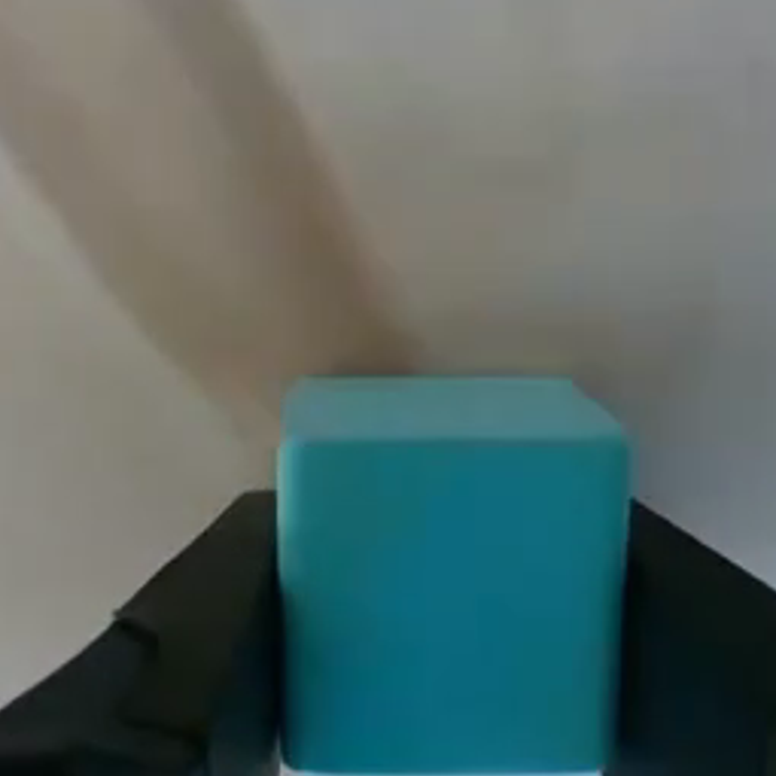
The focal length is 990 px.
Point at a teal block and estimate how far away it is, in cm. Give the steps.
Location: (454, 479)
Edges: (281, 576), (622, 576)
Apparent size = 622 - 281 = 341 px
Actual size ~ 2.8 cm
Distance from the camera = focal length * actual size / apparent size = 990 * 2.8 / 341 = 8.1 cm
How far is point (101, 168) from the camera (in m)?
0.109
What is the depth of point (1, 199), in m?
0.110
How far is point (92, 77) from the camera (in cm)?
10.8
